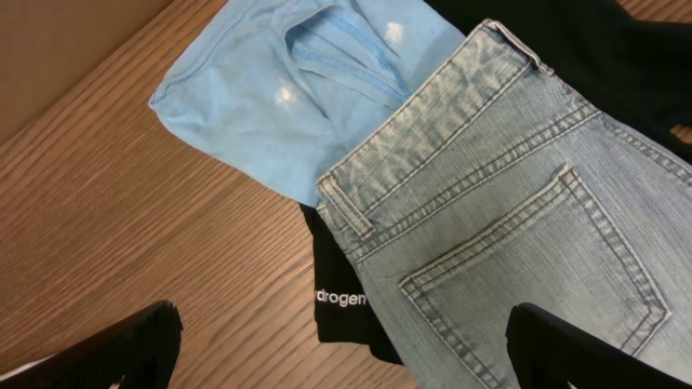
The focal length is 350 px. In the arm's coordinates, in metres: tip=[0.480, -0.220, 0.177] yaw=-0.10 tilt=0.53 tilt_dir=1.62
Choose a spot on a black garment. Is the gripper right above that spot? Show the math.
Black garment: at (338, 283)
Spot straight below the gripper: (362, 262)
Error right in the picture ≈ -0.017 m
Error up in the picture ≈ -0.017 m
Picture right, in the arm's axes = (cos(yaw), sin(yaw)) = (cos(-0.10), sin(-0.10)) = (0.995, -0.100)
Picture up, in the arm's axes = (-sin(yaw), cos(yaw)) = (0.100, 0.995)
Move = error right · picture right + error up · picture up = -0.017 · (0.995, -0.100) + (-0.017) · (0.100, 0.995) = (-0.019, -0.015) m
Goal = tip + move = (0.480, -0.220) + (-0.019, -0.015) = (0.461, -0.235) m
Distance to move = √((-0.019)² + (-0.015)²) = 0.024 m
Lined up (within 0.02 m)? 0.024 ≥ 0.02, so no
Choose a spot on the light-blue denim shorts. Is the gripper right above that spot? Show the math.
Light-blue denim shorts: at (519, 195)
Spot straight below the gripper: (362, 262)
Error right in the picture ≈ 0.100 m
Error up in the picture ≈ 0.046 m
Picture right, in the arm's axes = (cos(yaw), sin(yaw)) = (cos(-0.10), sin(-0.10)) = (0.995, -0.100)
Picture up, in the arm's axes = (-sin(yaw), cos(yaw)) = (0.100, 0.995)
Move = error right · picture right + error up · picture up = 0.100 · (0.995, -0.100) + 0.046 · (0.100, 0.995) = (0.104, 0.036) m
Goal = tip + move = (0.480, -0.220) + (0.104, 0.036) = (0.584, -0.184) m
Distance to move = √(0.104² + 0.036²) = 0.110 m
Lined up (within 0.02 m)? 0.110 ≥ 0.02, so no
